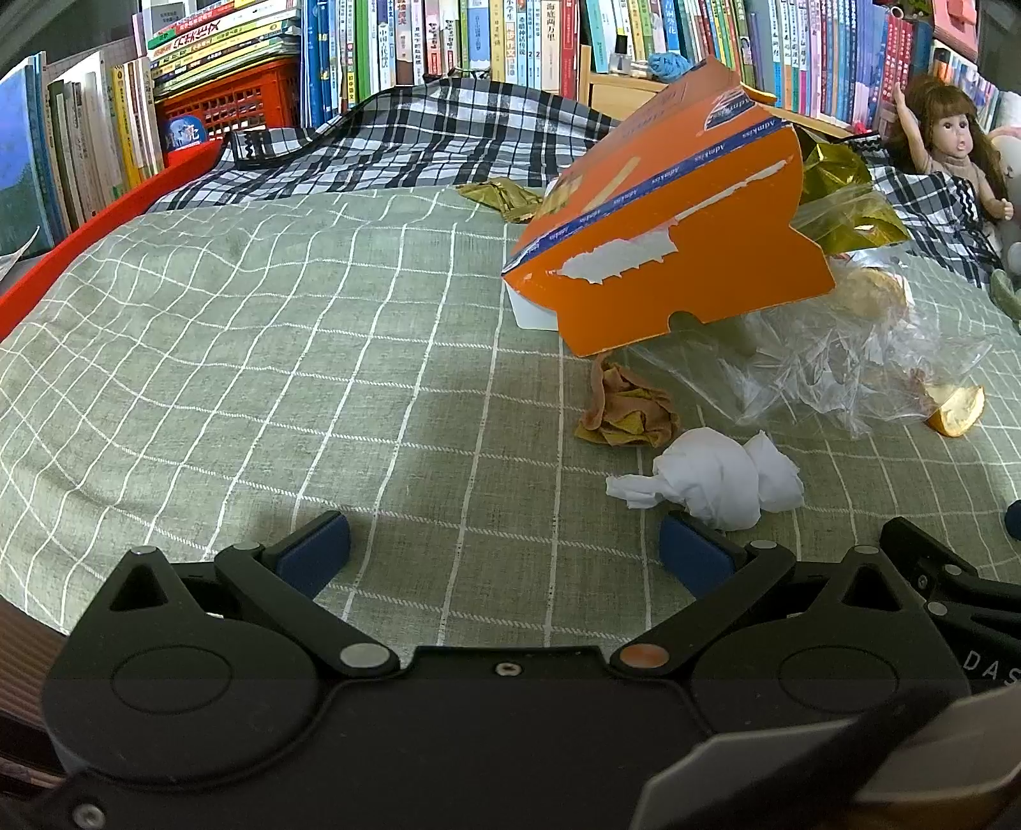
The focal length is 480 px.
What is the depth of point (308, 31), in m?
0.425
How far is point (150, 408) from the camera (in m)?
0.190
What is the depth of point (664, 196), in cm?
13.4
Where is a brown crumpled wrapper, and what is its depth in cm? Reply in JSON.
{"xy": [629, 408], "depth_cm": 17.8}
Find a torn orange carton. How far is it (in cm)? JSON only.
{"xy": [670, 255], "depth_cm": 14.8}
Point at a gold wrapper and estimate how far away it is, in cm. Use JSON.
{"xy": [503, 194], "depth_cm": 30.2}
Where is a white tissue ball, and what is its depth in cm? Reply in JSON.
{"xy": [721, 479], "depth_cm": 13.7}
